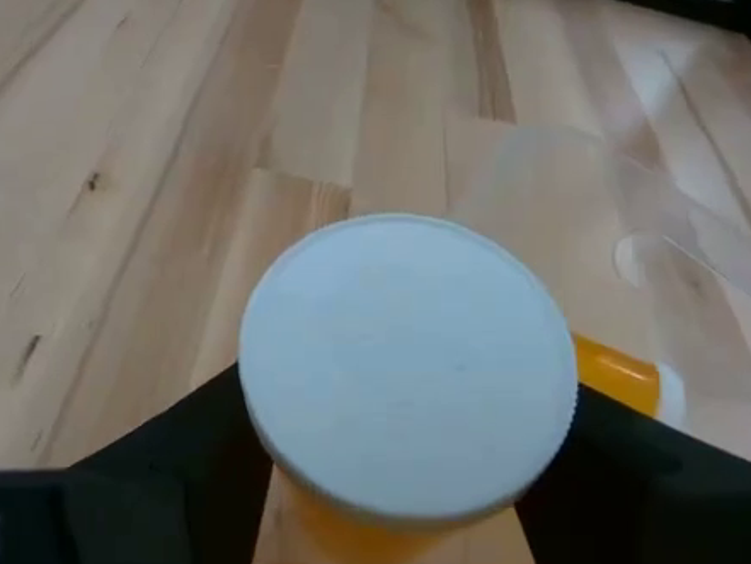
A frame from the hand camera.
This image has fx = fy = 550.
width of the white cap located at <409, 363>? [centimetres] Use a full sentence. In reality, the white cap located at <409, 363> is 4.5 cm wide.
